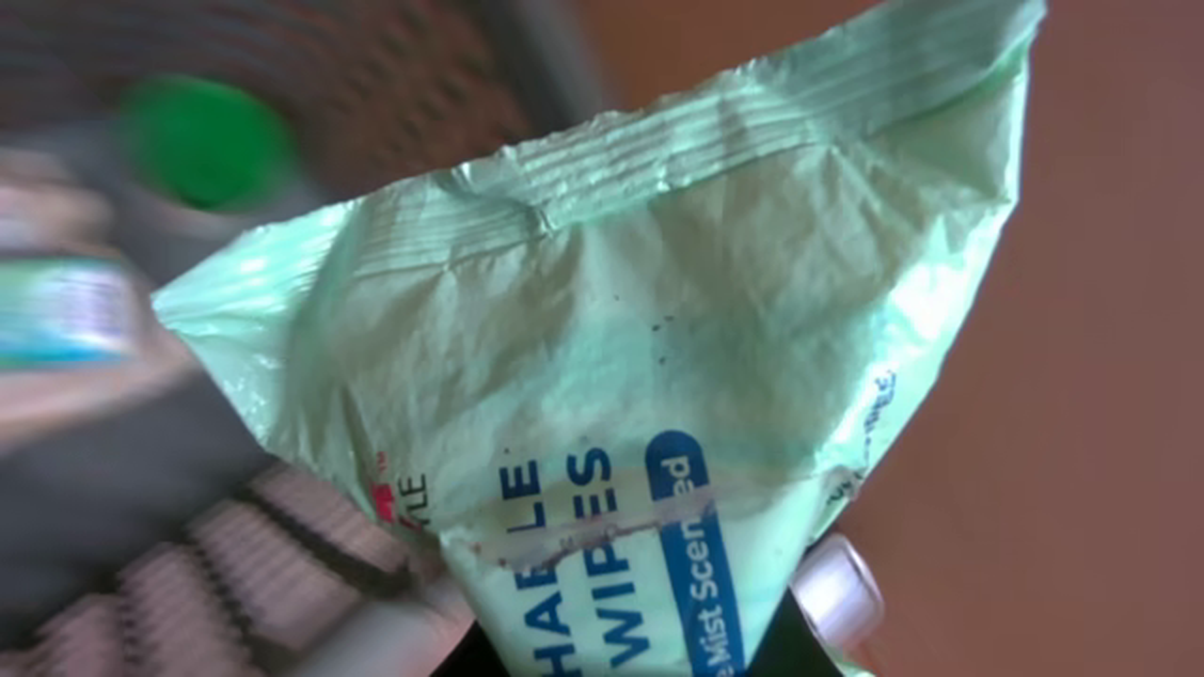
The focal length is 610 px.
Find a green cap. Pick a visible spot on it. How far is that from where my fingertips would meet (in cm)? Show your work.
Where the fingertips would meet: at (598, 556), depth ≈ 9.5 cm
Green cap: at (207, 134), depth ≈ 31.2 cm
Ahead = object depth - fingertip depth = 31.2 - 9.5 = 21.7 cm
Right of the fingertips ≈ -20.3 cm
Down from the fingertips ≈ -14.0 cm
Straight-line distance = sqrt(ahead^2 + right^2 + down^2) = sqrt(21.7^2 + (-20.3)^2 + (-14.0)^2) = 32.8 cm
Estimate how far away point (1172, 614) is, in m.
0.50
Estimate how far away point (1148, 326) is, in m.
0.42
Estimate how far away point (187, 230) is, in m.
0.37
